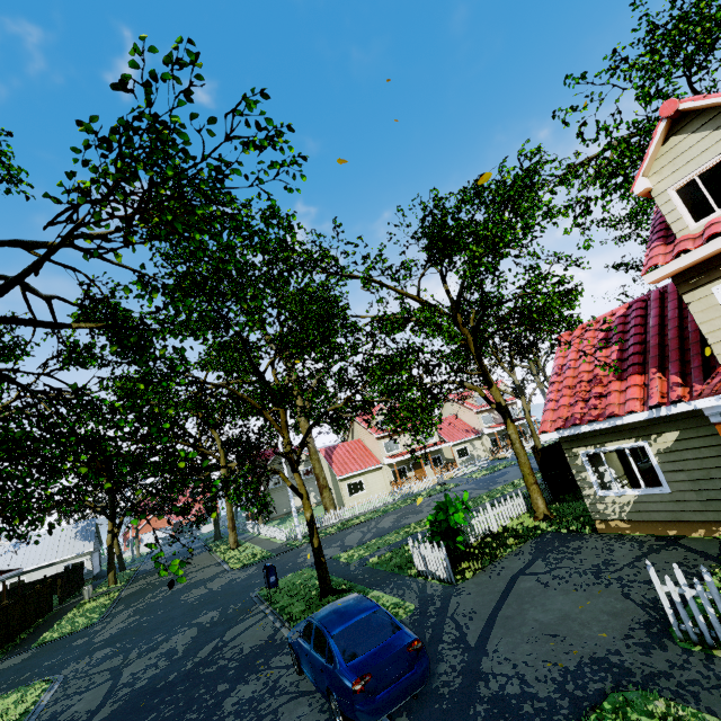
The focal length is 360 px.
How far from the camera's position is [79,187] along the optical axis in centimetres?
459

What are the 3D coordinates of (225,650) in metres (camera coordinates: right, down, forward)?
(-4.16, 8.97, 11.15)

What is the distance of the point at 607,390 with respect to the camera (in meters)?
10.8

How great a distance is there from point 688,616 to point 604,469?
18.2 ft

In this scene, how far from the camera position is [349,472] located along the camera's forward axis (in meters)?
37.0

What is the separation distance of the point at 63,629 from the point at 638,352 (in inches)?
1206

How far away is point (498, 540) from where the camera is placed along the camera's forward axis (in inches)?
517

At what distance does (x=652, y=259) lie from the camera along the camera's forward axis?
8312mm

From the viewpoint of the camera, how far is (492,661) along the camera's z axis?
22.4ft

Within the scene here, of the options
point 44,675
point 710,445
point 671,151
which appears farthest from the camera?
point 44,675

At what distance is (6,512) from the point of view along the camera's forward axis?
7688mm

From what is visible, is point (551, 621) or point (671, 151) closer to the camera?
point (551, 621)

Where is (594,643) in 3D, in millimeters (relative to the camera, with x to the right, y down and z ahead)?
(4195, 5084, 6469)

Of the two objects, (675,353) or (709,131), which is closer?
(709,131)

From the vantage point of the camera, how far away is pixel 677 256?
8750mm

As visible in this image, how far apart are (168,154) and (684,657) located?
10.3 meters

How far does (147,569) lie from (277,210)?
43771mm

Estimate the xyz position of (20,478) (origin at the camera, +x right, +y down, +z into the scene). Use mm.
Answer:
(-7353, 2549, 7805)

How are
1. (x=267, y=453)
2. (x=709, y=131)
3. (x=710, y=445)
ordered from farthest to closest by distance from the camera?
(x=267, y=453) → (x=710, y=445) → (x=709, y=131)

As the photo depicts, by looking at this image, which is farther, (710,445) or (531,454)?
(531,454)

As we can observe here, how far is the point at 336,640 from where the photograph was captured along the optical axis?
7656 mm

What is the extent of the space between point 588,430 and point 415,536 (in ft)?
33.8

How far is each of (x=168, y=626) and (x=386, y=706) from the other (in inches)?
547
